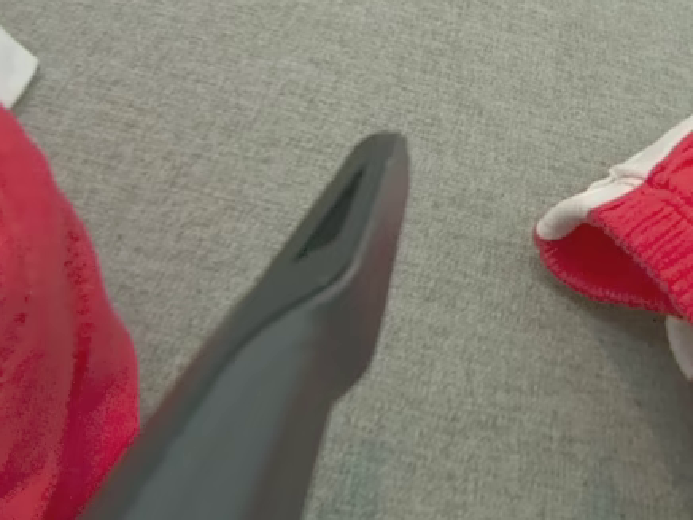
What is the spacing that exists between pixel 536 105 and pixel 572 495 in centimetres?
11.1

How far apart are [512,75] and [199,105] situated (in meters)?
0.089

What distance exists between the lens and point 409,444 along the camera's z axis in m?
0.162

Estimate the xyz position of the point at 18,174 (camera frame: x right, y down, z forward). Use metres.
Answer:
(-0.044, -0.012, 0.118)

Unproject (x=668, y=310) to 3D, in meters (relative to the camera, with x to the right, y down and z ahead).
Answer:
(0.075, 0.013, 0.177)

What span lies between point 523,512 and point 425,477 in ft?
0.066

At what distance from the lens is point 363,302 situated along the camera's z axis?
0.088m

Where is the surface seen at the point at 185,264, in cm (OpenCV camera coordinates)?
(-3.3, 0.0, 18.0)

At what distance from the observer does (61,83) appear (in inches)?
8.14

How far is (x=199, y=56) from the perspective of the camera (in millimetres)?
218

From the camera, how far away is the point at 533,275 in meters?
0.186

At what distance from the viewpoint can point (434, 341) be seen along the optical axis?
0.174 meters

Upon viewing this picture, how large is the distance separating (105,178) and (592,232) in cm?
11.3

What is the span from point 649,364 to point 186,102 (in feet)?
0.429

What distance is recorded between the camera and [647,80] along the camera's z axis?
23.5cm

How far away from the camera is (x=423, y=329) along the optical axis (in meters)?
0.176

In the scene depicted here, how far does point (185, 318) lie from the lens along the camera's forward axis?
0.568 ft
